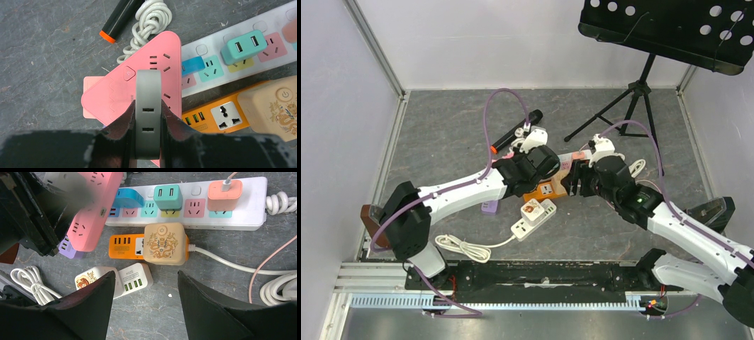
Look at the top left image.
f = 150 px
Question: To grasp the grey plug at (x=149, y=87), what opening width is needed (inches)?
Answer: 0.7 in, roughly.

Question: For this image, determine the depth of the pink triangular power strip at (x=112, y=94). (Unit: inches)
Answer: Estimated at 6.7 in.

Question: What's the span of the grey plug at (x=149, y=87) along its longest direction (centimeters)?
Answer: Looks like 6.0 cm.

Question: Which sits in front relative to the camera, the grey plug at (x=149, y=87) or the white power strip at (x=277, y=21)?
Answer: The grey plug, it seems.

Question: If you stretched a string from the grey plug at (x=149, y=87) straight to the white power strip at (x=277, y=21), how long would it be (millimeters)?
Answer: Looks like 225 mm.

